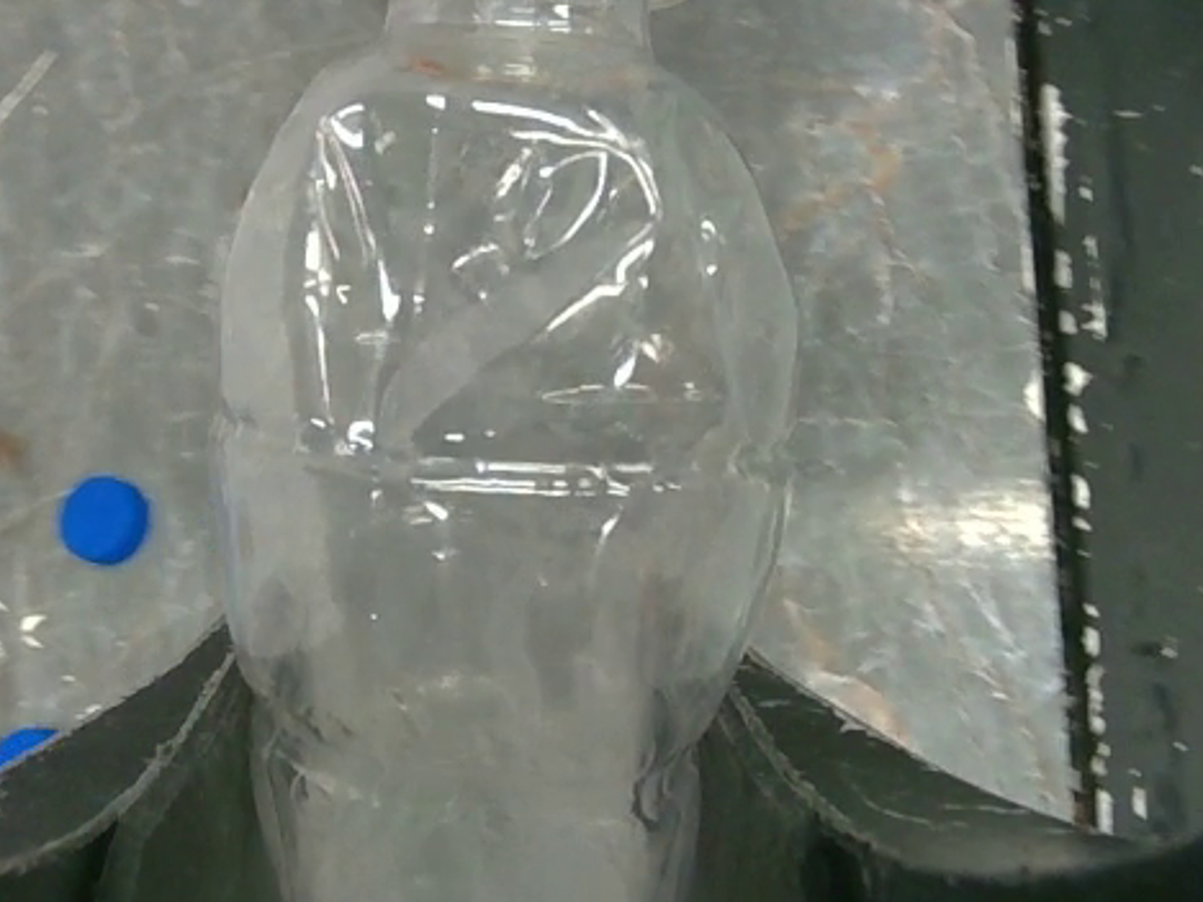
Sorting the image centre and the cap seen at (109,507) by x descending, which comes first, the centre or the object?
Answer:
the centre
Would the cap seen at (109,507) have to shift right in the image to move horizontally toward the bottle seen at (510,296)?
Answer:
yes
In a depth map where nearer surfaces are rendered brighter, which of the cap seen at (109,507) or the bottle seen at (510,296) would appear brighter?
Answer:
the bottle
Would the cap seen at (109,507) need a longer hook than the bottle seen at (510,296) to pull it in to the camera?
Answer:
yes
Turn the image a quarter turn counterclockwise. Which of the bottle seen at (510,296) or the cap seen at (109,507) would then be further right?
Answer:
the cap
